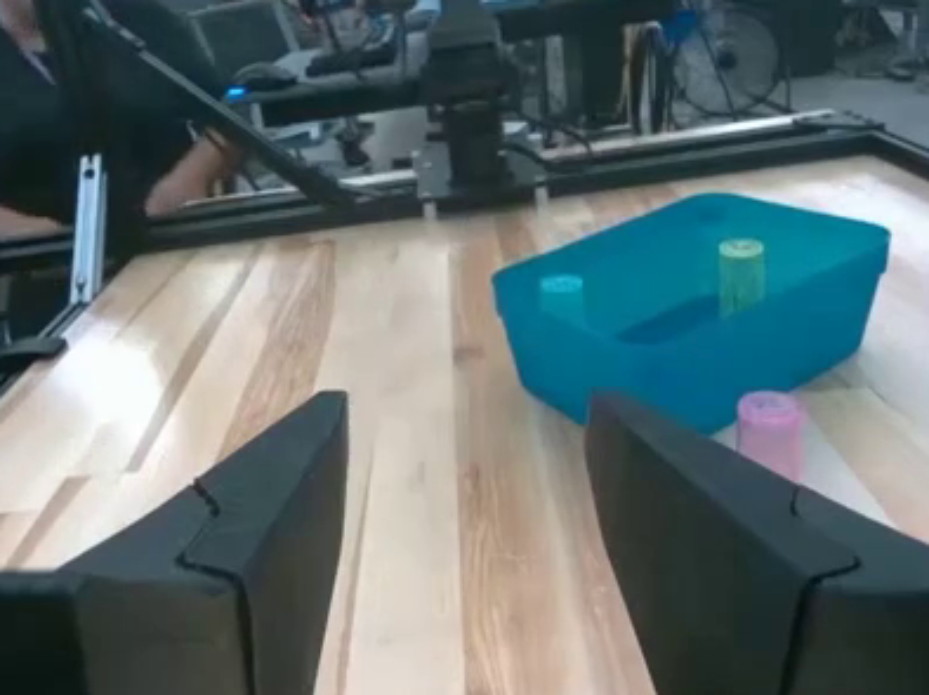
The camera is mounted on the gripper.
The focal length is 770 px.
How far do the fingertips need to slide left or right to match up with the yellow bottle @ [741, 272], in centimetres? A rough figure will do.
17 cm to the right
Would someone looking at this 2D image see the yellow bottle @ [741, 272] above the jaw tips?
yes
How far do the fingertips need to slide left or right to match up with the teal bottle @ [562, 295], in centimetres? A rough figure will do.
8 cm to the right
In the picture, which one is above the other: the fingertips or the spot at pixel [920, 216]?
the spot at pixel [920, 216]
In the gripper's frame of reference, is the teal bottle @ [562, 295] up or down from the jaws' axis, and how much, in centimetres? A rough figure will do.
9 cm down
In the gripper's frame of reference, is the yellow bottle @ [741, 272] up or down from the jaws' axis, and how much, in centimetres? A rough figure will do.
8 cm down
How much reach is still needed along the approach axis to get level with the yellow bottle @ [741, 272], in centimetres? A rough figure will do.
29 cm
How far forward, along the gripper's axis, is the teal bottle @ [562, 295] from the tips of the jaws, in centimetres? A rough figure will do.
28 cm
